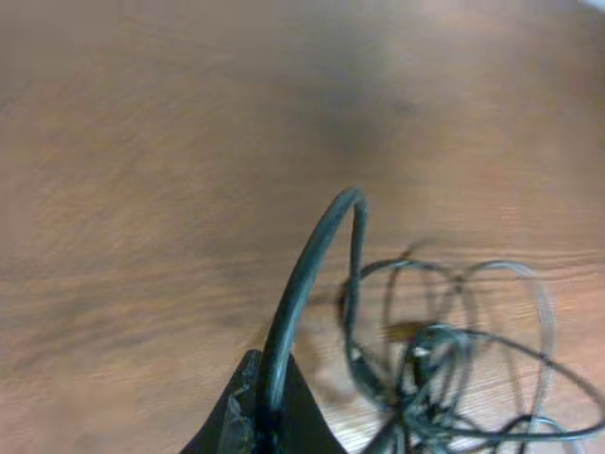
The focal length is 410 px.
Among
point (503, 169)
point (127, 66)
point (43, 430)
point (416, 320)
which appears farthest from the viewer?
point (503, 169)

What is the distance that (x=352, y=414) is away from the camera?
0.797 ft

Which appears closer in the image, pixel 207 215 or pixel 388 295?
pixel 207 215

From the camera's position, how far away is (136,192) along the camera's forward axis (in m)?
0.214

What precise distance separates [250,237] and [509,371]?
0.766 ft

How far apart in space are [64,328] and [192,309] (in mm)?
60

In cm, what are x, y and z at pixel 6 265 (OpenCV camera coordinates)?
(-13.2, 1.7, 17.3)

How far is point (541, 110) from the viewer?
0.483 m

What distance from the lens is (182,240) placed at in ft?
0.719

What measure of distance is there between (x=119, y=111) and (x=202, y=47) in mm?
77

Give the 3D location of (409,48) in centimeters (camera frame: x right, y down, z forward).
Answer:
(9.8, -16.5, 38.4)

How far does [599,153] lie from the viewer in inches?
20.77

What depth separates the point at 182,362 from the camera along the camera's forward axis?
20.1 cm

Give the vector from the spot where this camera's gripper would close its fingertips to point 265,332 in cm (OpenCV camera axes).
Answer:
(-1.4, 2.5, 13.4)

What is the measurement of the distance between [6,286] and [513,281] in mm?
364

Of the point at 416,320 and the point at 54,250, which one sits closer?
the point at 54,250

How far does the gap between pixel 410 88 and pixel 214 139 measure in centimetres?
20.1

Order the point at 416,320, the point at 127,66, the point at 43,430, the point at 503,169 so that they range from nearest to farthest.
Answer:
the point at 43,430 → the point at 127,66 → the point at 416,320 → the point at 503,169

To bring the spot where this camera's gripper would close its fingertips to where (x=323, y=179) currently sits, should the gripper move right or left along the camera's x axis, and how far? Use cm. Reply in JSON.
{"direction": "right", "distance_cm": 2.1}

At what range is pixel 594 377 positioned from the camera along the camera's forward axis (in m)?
0.381

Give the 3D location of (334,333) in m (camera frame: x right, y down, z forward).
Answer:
(0.019, 0.065, 0.253)

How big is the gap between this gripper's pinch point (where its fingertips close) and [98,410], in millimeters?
127

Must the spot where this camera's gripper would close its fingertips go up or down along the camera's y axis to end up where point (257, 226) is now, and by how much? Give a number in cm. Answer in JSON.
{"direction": "up", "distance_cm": 3.4}

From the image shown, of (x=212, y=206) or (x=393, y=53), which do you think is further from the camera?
(x=393, y=53)

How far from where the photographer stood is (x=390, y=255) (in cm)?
29.6

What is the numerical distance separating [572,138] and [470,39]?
0.178m

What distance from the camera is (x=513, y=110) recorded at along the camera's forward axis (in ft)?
1.476
